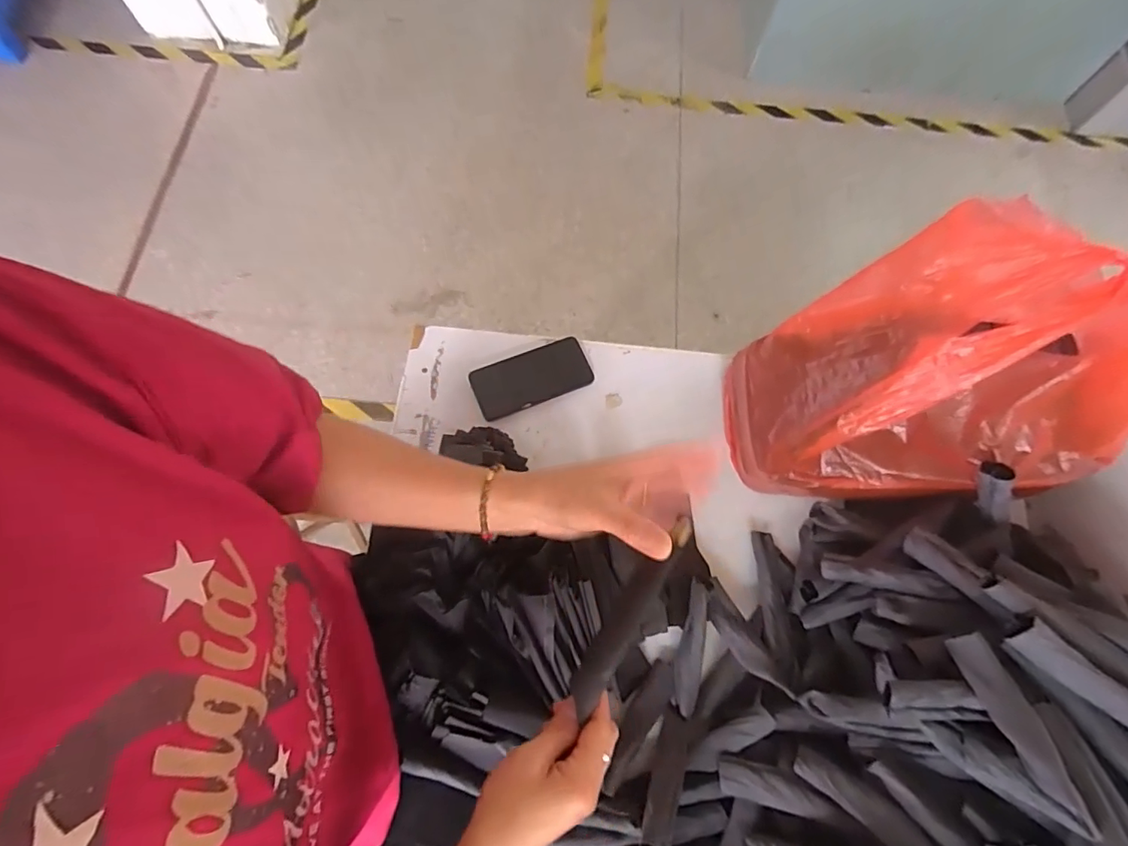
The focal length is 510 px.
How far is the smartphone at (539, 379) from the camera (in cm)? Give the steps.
Opposite edges: (475, 398), (586, 357)
Physical size across the line of sight ≈ 16.7 cm
Size in pixels = √((586 − 475)² + (398 − 357)²) = 118 px
Distance from the camera = focal length × physical size ÷ size in pixels = 510 × 16.7 ÷ 118 = 72.2 cm
